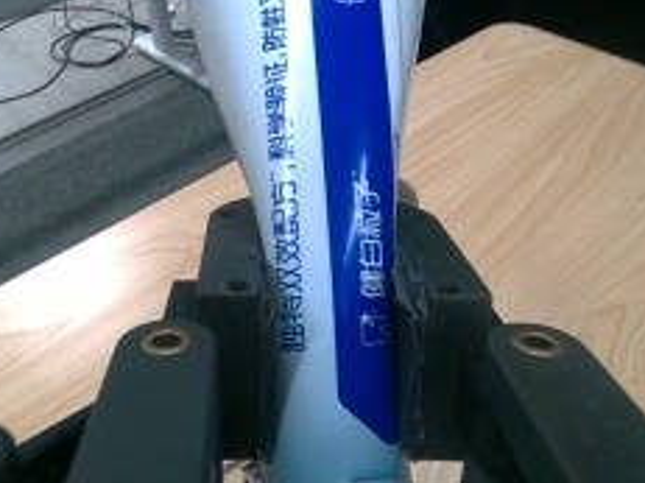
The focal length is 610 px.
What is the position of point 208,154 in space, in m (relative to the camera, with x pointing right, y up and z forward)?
(-0.265, 0.199, 1.388)

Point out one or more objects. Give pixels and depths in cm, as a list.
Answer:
- tube (344, 205): 8.8 cm

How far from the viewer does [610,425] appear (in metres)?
0.063

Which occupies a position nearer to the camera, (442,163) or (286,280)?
(286,280)

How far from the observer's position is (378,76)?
0.298 feet

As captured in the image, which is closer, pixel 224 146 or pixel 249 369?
pixel 249 369

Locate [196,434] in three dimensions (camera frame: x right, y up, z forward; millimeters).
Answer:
(-13, -19, 59)

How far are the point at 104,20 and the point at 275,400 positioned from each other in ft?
6.649

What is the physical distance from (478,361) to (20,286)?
0.279m

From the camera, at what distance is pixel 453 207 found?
1.120 feet

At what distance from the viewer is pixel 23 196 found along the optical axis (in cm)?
128.2

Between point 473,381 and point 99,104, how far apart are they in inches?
63.64

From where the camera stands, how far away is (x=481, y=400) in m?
0.077

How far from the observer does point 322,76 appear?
0.089 m

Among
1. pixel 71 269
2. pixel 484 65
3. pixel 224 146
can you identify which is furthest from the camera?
pixel 224 146

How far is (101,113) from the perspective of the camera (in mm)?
1509

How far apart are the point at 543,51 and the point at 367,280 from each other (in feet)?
1.430

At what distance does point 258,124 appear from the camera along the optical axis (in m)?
0.090
